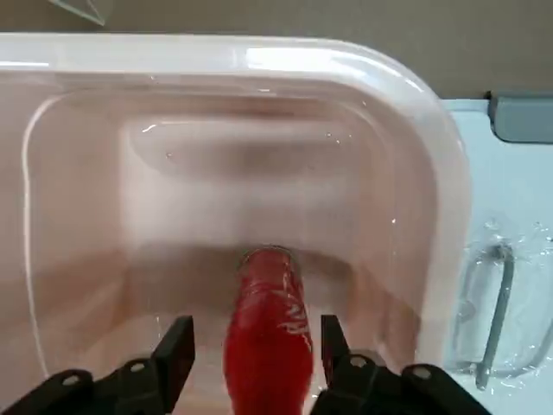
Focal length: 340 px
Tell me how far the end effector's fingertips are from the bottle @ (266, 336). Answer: 36 millimetres
